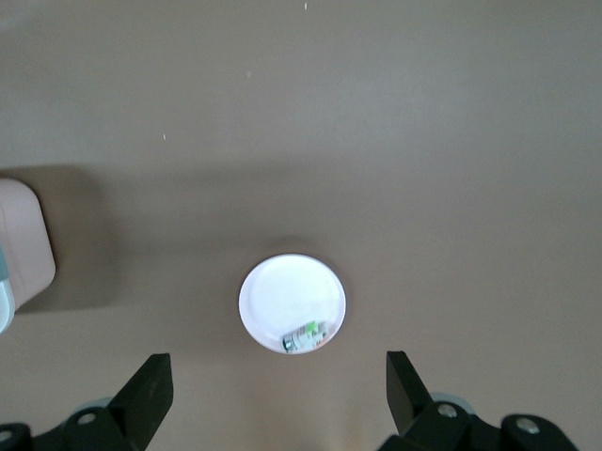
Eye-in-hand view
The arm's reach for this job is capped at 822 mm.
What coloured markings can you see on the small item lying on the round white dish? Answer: Green and dark markings
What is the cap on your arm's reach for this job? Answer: My reach is capped at 822 mm.
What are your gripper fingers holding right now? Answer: Nothing, they're empty
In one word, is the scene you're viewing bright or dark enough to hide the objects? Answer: Bright
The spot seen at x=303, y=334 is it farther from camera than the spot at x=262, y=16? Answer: yes
